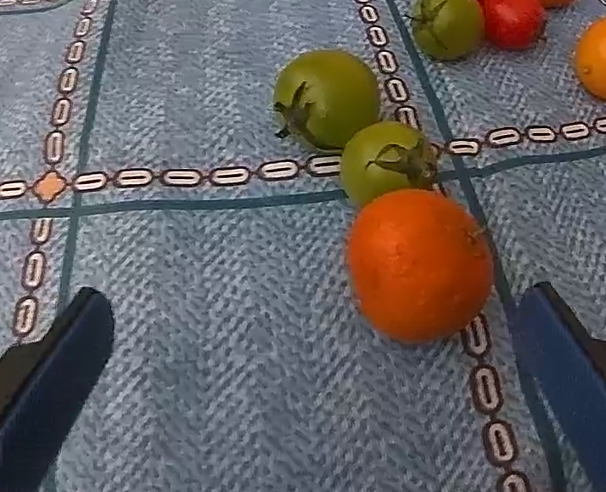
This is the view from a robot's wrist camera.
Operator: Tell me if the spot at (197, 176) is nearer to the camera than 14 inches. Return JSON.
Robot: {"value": true}
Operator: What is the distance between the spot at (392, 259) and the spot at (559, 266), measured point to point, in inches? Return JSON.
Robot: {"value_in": 2.5}
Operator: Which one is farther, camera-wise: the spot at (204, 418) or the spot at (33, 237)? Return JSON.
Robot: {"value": "spot at (33, 237)"}
